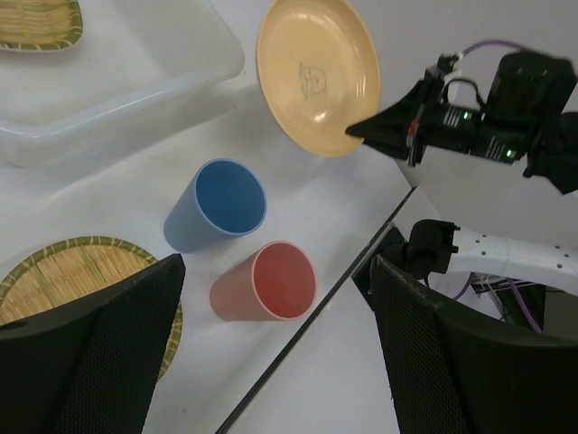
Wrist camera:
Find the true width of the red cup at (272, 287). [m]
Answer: About 0.078 m.
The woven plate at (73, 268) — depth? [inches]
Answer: The camera is 14.3 in from the woven plate at (73, 268).
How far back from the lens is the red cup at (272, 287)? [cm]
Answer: 45.0 cm.
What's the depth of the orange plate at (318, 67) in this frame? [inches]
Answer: Depth: 17.6 in.
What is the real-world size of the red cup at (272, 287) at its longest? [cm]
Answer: 12.5 cm or so.
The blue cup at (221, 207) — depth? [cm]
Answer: Depth: 44.2 cm.
